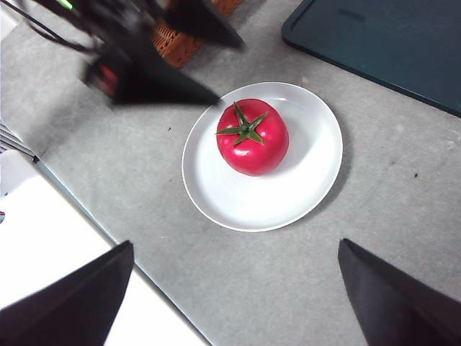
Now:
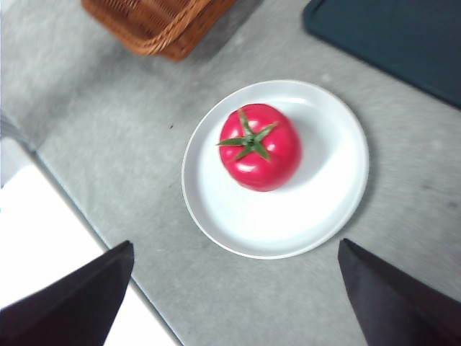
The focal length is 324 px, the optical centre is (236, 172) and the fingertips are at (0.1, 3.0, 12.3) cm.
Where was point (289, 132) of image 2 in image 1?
[278, 121]
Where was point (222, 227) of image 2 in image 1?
[221, 210]
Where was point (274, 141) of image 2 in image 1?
[265, 129]
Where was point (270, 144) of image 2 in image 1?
[262, 131]
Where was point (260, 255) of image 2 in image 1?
[255, 229]
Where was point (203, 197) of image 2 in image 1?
[202, 186]
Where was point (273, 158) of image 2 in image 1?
[266, 142]
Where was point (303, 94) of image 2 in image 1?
[287, 93]
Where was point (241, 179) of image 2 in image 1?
[237, 164]
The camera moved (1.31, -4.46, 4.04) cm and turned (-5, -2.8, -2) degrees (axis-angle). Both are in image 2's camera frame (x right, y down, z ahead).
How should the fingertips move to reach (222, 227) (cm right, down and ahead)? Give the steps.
In image 1: (221, 210)
Lens distortion: small
Without the rotation = (221, 210) rotated by (5, 2.8, 2) degrees = (236, 181)
Parallax in y = 181 - 227 = -46 px
Pixels from centre = 181 - 172 = 9 px
Depth = (focal length * move down - pixels from centre * move ahead) / parallax = (324 * (-4.46) - 9 * 4.04) / (-46) = (-1445.04 - 36.36) / (-46) = -1481.4 / (-46) = 32.2 cm
Right of the camera = (x - centre x) * depth / focal length = (222 - 236) * 32.2 / 324 = -1.4 cm
Down from the camera = (y - centre y) * depth / focal length = (227 - 172) * 32.2 / 324 = 5.5 cm
Offset = (right, down, depth) - fingertips = (-1.4, 5.5, 32.2) - (0.1, 3.0, 12.3) = (-1.5, 2.5, 19.9) cm
Between the fingers? no
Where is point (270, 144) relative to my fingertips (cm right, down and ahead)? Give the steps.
In image 1: (262, 131)
Lens distortion: small
Without the rotation = (262, 131) rotated by (5, 2.8, 2) degrees = (280, 103)
Parallax in y = 103 - 144 = -41 px
Pixels from centre = 103 - 172 = -69 px
Depth = (focal length * move down - pixels from centre * move ahead) / parallax = (324 * (-4.46) - (-69) * 4.04) / (-41) = (-1445.04 - (-278.76)) / (-41) = -1166.28 / (-41) = 28.4 cm
Right of the camera = (x - centre x) * depth / focal length = (270 - 236) * 28.4 / 324 = 3.0 cm
Down from the camera = (y - centre y) * depth / focal length = (144 - 172) * 28.4 / 324 = -2.5 cm
Offset = (right, down, depth) - fingertips = (3.0, -2.5, 28.4) - (0.1, 3.0, 12.3) = (2.9, -5.5, 16.1) cm
Between the fingers? no
